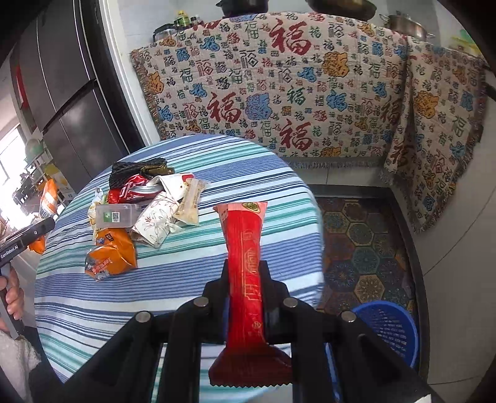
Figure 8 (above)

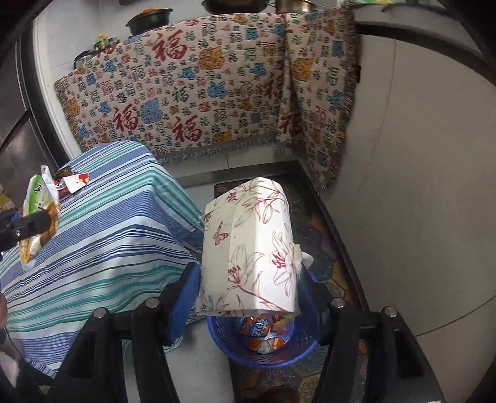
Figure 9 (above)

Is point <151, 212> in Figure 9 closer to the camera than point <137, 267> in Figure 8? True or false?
false
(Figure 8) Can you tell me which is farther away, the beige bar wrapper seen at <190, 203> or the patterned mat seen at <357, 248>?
the patterned mat
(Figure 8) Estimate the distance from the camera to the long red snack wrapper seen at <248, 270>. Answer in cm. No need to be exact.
approx. 10 cm
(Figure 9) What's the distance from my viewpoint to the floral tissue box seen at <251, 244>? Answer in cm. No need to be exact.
approx. 9 cm
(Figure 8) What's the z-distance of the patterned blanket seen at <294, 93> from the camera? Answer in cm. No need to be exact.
approx. 51 cm
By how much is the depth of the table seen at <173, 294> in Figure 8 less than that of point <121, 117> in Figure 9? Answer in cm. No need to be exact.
37 cm
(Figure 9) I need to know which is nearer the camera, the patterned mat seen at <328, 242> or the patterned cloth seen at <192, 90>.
the patterned cloth
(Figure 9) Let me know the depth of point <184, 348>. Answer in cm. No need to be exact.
approx. 48 cm
